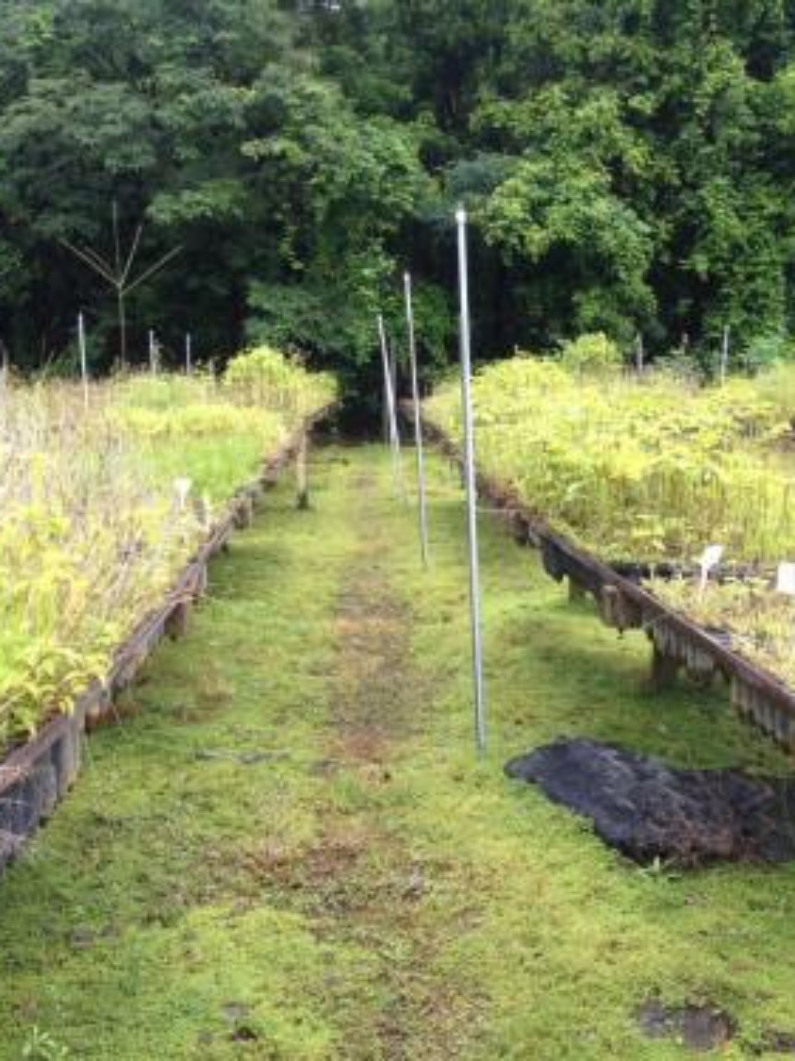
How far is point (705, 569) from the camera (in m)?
4.545
